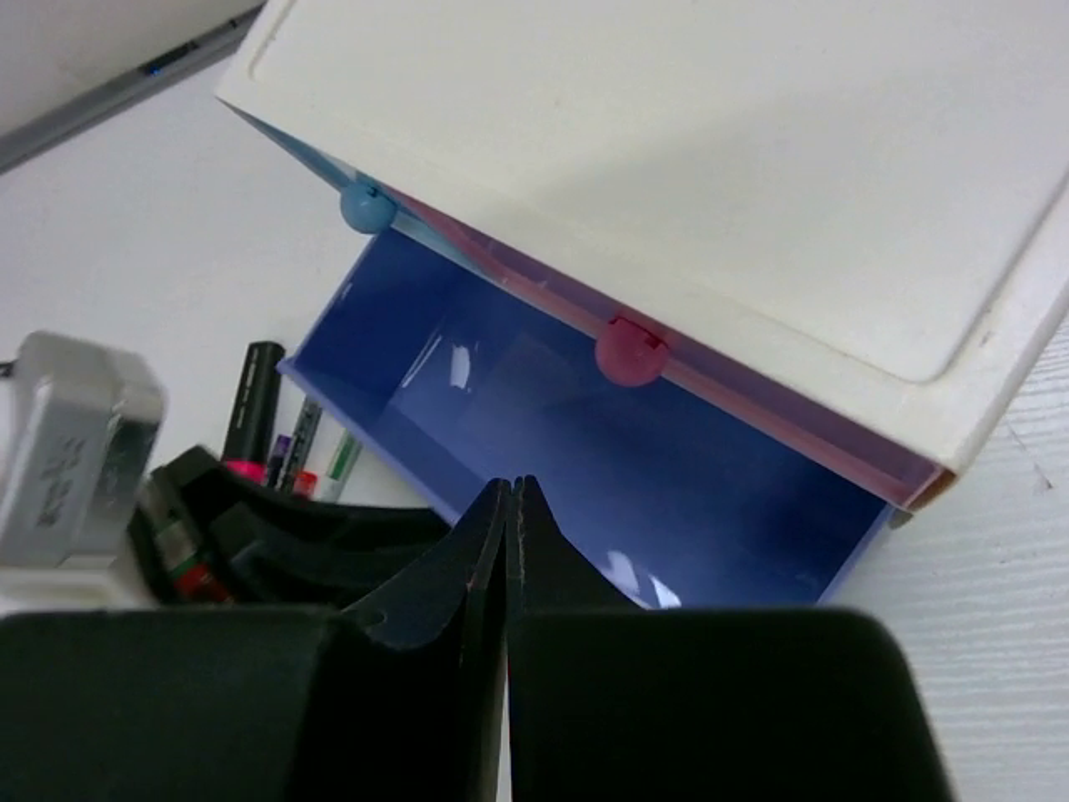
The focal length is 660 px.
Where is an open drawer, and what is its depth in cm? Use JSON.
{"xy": [568, 451], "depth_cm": 30.3}
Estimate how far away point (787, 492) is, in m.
0.260
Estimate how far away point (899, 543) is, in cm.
24.1
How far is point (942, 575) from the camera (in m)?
0.233
